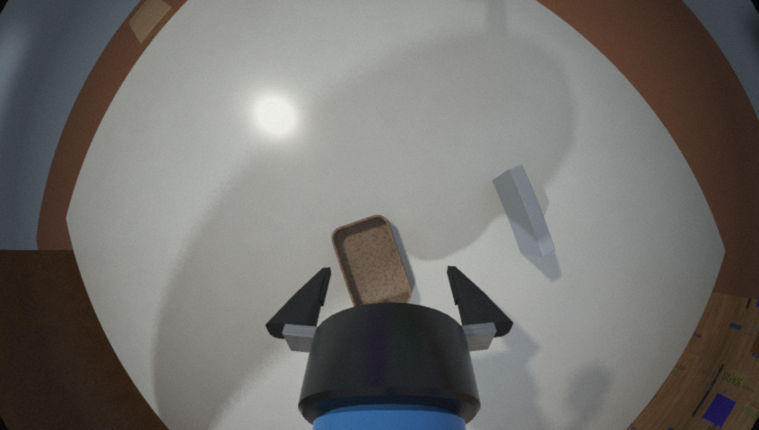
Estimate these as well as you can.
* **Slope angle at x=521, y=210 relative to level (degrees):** 89
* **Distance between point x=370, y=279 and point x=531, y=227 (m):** 0.11
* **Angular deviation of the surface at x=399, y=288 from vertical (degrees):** 90
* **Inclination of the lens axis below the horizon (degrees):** 82
